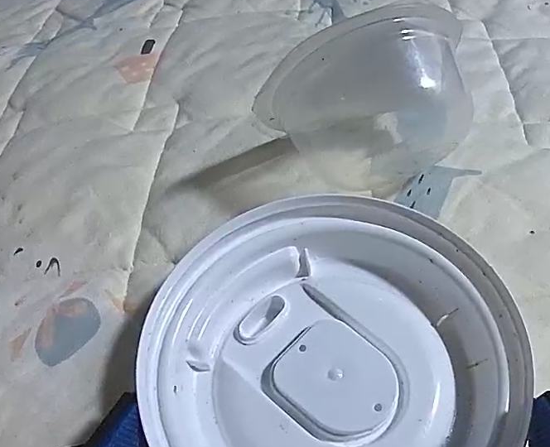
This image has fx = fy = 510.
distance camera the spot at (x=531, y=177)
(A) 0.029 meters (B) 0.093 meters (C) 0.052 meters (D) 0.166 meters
(D)
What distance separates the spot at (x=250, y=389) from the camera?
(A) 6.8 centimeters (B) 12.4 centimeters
(B)
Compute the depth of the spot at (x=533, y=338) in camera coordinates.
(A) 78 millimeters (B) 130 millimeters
(B)
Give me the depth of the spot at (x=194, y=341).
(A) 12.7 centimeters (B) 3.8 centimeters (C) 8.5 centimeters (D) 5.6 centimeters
(A)
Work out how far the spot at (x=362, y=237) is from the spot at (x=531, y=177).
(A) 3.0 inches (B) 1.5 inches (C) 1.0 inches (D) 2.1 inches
(A)
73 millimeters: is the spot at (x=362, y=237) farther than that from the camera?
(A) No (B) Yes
(B)
